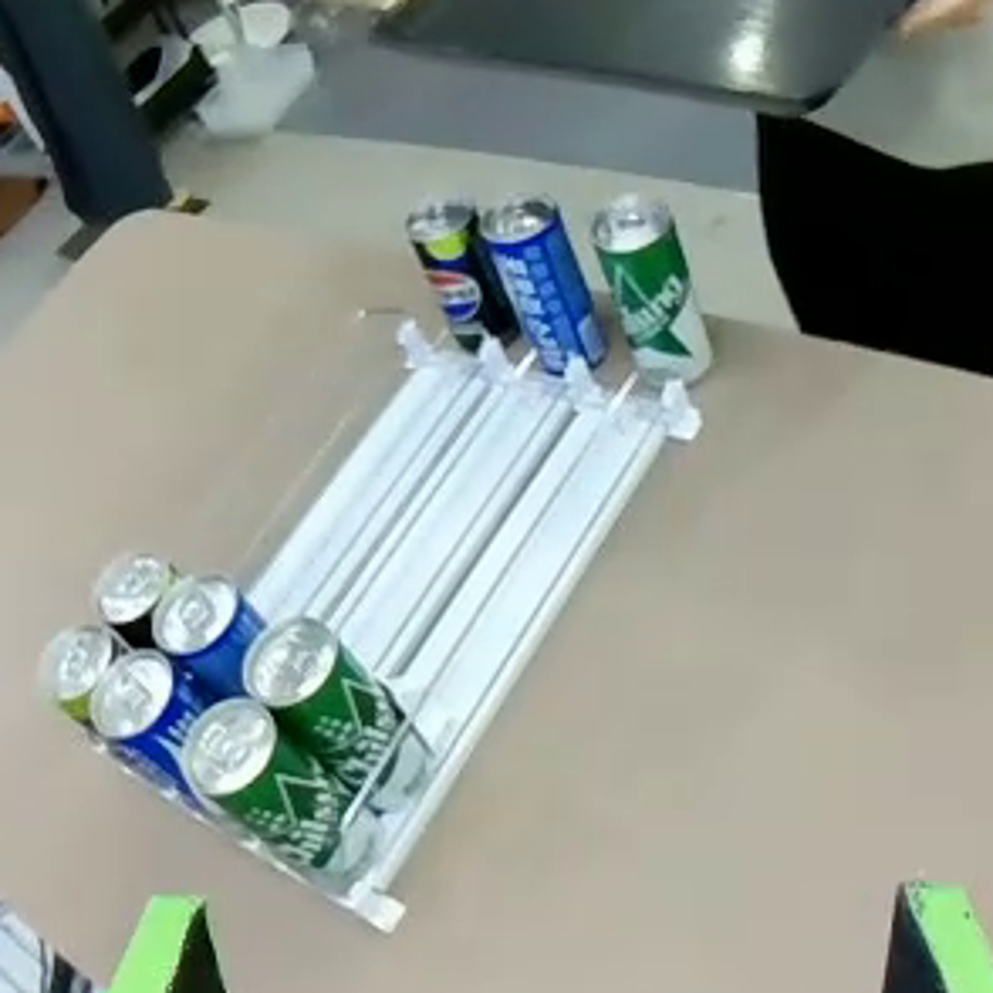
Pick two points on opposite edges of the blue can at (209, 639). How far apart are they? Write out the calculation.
Physical size ~ 4.6 cm
Edges: (185, 667), (242, 601)
Size in the image = sqrt((242 - 185)**2 + (667 - 601)**2) = 87 px
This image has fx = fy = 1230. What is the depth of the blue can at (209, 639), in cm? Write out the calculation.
Distance = focal length * physical size / size in the image = 1230 * 4.6 / 87 = 65.0 cm
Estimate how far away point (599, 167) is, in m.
2.51
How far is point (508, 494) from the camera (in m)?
0.80
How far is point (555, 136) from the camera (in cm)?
261.8
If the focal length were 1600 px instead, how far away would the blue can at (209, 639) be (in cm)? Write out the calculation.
Distance = focal length * physical size / size in the image = 1600 * 4.6 / 87 = 84.6 cm
